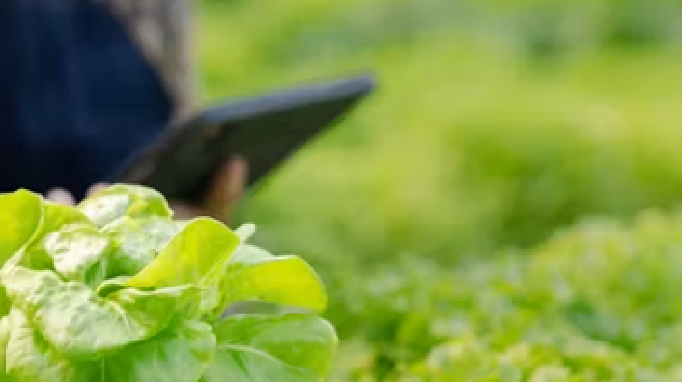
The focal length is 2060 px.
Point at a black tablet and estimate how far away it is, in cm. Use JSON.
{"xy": [240, 137], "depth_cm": 140.0}
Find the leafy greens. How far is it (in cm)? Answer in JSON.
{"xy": [109, 340], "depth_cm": 89.3}
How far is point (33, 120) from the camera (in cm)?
155.0
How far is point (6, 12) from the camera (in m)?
1.53
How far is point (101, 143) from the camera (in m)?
1.61
